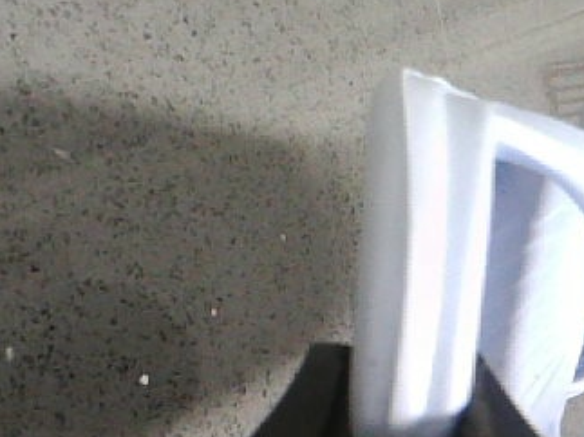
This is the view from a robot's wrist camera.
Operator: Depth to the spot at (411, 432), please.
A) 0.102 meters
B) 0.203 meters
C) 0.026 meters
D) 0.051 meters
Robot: A
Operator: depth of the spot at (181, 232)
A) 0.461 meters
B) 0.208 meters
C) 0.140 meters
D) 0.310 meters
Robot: D
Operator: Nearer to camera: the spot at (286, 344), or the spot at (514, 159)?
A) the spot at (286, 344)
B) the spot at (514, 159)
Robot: B
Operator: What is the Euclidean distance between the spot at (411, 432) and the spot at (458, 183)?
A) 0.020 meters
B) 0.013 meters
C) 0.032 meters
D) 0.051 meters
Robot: C
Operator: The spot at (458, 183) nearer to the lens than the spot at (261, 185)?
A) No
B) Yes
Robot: B
